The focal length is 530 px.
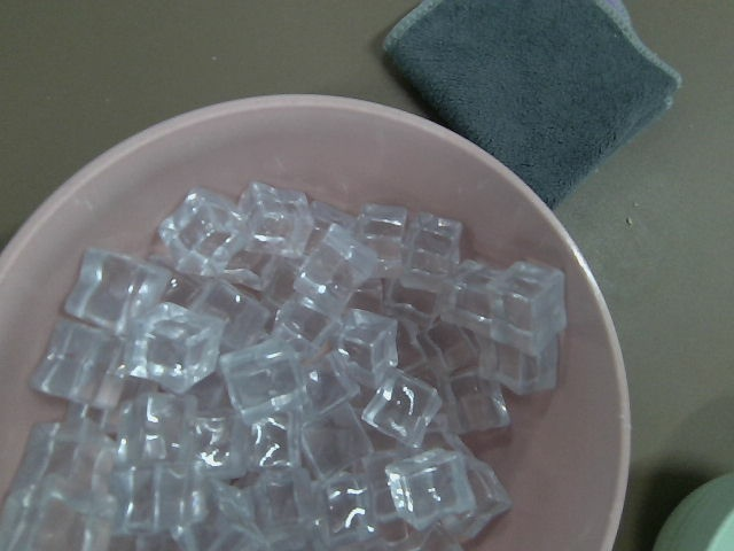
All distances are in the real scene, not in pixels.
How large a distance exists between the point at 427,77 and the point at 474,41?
35 mm

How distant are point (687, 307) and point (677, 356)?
29 mm

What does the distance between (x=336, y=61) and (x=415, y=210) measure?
0.352 feet

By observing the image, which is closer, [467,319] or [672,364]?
[467,319]

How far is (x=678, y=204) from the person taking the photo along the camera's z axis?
0.302 meters

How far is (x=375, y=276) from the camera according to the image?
215 mm

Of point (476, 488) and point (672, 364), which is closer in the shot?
point (476, 488)

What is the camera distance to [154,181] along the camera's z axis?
17.2 cm

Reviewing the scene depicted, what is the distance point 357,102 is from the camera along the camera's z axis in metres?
0.168

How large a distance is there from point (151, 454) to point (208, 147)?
0.103 metres

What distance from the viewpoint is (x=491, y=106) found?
0.272m

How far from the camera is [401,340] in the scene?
22.3cm

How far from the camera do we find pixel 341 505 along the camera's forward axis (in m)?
0.199

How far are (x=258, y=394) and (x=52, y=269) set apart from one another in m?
0.080

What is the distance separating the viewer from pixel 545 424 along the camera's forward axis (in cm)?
20.2

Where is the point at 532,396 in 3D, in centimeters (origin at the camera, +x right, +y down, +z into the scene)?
(6.4, 4.8, 20.8)

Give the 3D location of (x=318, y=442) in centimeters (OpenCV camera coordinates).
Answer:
(-1.9, 6.5, 20.5)

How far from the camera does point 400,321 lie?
0.222 meters

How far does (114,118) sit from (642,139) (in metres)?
0.279

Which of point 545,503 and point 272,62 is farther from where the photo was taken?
point 272,62

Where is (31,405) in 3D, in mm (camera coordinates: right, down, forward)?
(-107, 42, 168)

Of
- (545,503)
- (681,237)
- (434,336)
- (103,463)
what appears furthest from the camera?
(681,237)

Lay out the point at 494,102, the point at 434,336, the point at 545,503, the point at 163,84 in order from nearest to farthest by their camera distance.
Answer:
1. the point at 545,503
2. the point at 434,336
3. the point at 163,84
4. the point at 494,102
